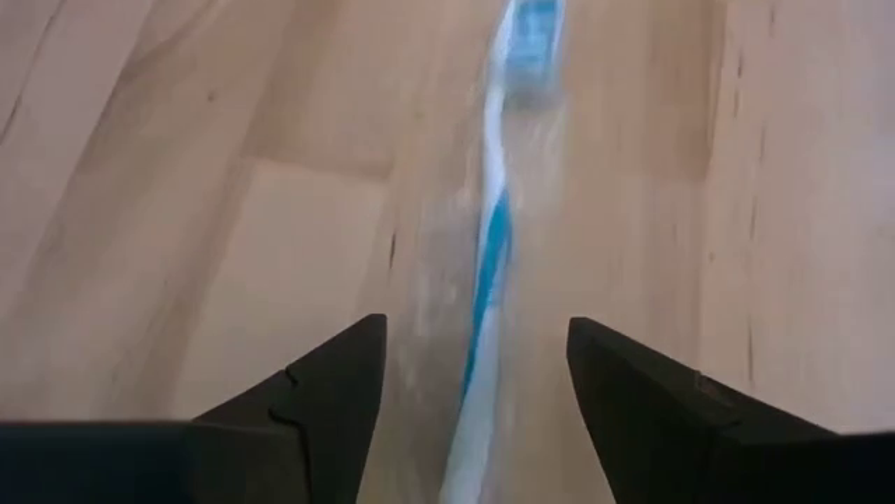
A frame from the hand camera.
Aligning the TCP with the toothbrush requires a shift to the right.
From the lens, the toothbrush is about 0.148 m away.
